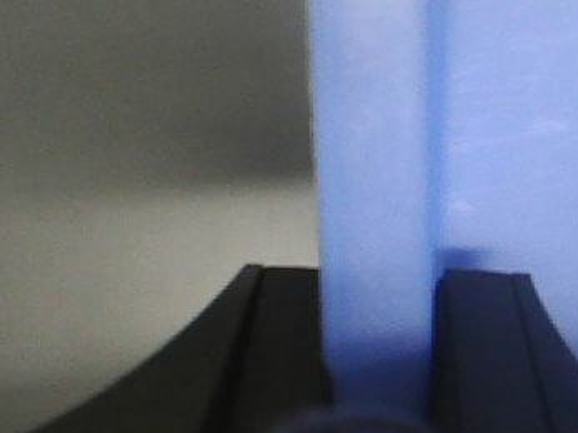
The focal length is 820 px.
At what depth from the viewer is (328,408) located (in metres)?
0.092

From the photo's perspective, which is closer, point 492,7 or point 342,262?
point 342,262

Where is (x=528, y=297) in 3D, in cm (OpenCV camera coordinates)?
(3.0, 1.0, 10.3)

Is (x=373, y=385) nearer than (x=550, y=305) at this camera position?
Yes

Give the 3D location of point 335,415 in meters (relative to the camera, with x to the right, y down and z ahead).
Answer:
(0.005, 0.022, 0.094)

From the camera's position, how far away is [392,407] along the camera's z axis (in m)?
0.098

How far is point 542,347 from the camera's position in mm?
92

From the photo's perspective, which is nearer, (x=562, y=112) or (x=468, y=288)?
(x=468, y=288)

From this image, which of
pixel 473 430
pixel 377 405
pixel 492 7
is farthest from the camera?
pixel 492 7

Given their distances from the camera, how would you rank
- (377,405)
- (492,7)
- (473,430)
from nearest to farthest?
(473,430) < (377,405) < (492,7)

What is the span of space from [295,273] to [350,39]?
0.036 m

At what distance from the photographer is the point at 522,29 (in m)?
0.130

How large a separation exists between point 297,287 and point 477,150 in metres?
0.051

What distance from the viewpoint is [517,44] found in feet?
0.432

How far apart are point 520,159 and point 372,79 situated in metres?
0.064

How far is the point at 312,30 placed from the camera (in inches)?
3.27

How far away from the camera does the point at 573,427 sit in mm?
78

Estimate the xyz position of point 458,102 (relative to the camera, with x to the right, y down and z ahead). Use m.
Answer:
(0.029, -0.019, 0.137)

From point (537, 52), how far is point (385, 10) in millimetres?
60

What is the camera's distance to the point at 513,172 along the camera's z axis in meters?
0.140

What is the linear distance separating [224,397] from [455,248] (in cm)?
7.2

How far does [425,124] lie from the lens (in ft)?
0.282

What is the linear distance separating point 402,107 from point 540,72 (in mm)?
58
